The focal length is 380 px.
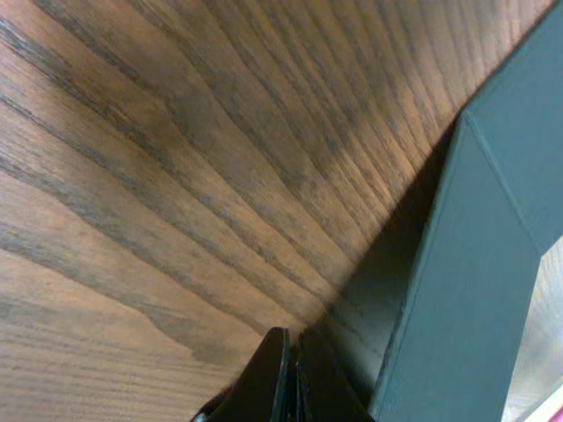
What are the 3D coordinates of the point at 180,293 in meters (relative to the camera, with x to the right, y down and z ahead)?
(-0.033, 0.027, 0.126)

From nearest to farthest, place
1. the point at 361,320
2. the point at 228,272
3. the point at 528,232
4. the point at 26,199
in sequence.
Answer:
1. the point at 26,199
2. the point at 228,272
3. the point at 361,320
4. the point at 528,232

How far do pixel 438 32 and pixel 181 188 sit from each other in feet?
0.31

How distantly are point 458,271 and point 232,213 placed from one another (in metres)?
0.10

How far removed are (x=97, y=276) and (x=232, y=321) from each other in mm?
57

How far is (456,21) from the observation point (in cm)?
12.0

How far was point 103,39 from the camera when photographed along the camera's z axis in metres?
0.08

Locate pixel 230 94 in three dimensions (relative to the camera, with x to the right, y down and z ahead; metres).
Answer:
(-0.013, -0.030, 0.097)

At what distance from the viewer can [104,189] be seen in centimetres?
9.5

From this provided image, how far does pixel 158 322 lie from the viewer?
0.423 ft

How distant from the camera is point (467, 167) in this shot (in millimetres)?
150

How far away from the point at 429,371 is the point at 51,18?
16.3cm

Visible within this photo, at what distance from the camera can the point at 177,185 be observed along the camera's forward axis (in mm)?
104

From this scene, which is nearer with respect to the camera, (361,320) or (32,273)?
(32,273)

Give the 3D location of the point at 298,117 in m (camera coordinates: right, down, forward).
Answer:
(0.005, -0.027, 0.111)

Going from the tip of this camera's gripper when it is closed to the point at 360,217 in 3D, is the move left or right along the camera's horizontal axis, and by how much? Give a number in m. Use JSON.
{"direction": "right", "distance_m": 0.030}

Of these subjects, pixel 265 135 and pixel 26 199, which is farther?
pixel 265 135

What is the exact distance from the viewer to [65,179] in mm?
89

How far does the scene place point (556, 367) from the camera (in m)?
0.69

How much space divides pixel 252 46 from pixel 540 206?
8.67 inches

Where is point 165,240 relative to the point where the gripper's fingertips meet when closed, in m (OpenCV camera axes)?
(-0.035, -0.025, 0.017)

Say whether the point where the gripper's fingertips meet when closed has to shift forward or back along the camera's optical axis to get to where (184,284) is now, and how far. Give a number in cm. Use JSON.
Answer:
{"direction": "forward", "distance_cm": 3.0}

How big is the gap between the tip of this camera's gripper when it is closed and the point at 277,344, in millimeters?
15

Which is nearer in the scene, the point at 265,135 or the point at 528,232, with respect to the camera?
the point at 265,135

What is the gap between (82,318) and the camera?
11.3 centimetres

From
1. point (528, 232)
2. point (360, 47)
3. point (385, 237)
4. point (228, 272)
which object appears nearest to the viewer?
point (360, 47)

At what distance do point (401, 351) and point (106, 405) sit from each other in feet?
0.35
